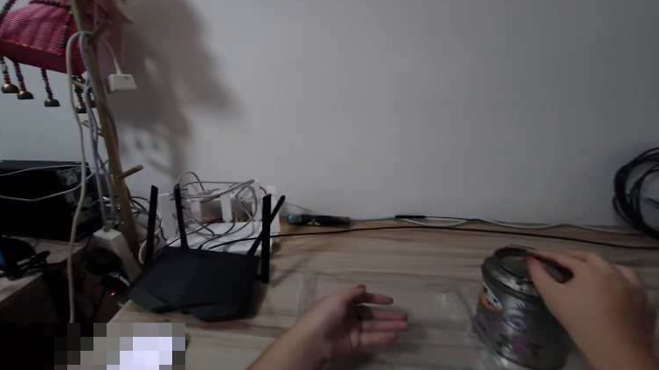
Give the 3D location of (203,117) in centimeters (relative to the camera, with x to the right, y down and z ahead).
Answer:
(-34.0, -23.7, 65.4)

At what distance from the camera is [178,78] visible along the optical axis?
1.905 ft

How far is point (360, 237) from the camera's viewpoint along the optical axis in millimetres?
743

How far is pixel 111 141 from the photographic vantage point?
52.9cm

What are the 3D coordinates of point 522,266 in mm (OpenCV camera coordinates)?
(231, 124, 444)

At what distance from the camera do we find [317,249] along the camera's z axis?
679 mm

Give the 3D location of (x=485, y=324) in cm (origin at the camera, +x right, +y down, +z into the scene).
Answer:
(20.4, 24.6, 50.9)

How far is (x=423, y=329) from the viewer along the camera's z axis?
0.51 meters

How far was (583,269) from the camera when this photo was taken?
15.49 inches

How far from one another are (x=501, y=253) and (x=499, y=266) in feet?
0.09

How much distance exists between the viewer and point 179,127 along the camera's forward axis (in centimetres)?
65.8

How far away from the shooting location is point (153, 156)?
2.288 feet

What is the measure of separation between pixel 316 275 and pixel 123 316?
338mm

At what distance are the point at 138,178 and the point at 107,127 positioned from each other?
0.26 m

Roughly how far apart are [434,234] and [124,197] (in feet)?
2.52

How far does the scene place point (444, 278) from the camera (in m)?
0.62
